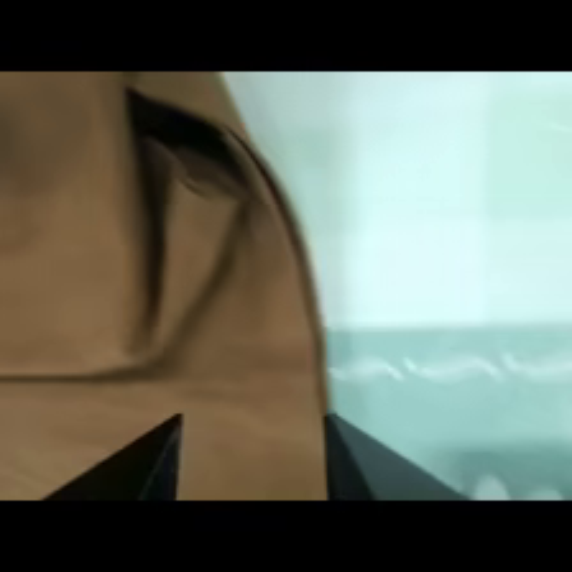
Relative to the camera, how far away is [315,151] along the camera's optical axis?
0.210 m

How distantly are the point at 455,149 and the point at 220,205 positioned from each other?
3.43 inches

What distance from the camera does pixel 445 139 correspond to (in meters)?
0.194

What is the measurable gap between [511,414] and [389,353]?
0.054m

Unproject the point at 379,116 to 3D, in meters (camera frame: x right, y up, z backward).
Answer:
(0.044, 0.068, -0.198)

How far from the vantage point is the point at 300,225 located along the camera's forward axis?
226mm

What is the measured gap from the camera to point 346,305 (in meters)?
0.235

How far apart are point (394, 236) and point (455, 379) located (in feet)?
0.214

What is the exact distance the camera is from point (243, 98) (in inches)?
8.24

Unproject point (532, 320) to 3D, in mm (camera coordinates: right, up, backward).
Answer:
(104, -1, -214)

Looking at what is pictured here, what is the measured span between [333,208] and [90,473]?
0.130 meters

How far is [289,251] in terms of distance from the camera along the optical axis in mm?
232

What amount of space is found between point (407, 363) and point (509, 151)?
3.53 inches

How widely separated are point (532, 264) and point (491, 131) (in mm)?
49

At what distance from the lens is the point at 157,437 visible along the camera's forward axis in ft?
0.561

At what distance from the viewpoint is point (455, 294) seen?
219 millimetres

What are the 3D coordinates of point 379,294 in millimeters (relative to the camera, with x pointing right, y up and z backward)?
(51, 9, -229)

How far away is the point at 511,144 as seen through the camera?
189 millimetres
